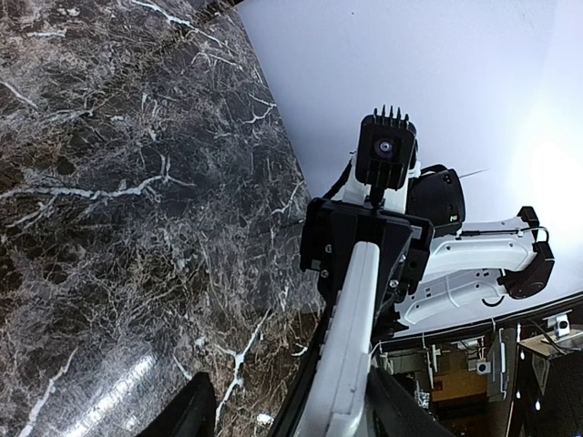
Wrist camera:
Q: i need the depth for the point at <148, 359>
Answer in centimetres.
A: 23.0cm
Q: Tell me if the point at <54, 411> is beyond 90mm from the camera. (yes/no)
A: Yes
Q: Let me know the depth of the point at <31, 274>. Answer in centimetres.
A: 16.1cm
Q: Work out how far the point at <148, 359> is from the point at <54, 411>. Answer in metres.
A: 0.098m
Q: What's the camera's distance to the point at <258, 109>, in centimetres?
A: 55.0cm
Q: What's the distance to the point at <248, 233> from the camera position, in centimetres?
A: 42.3cm
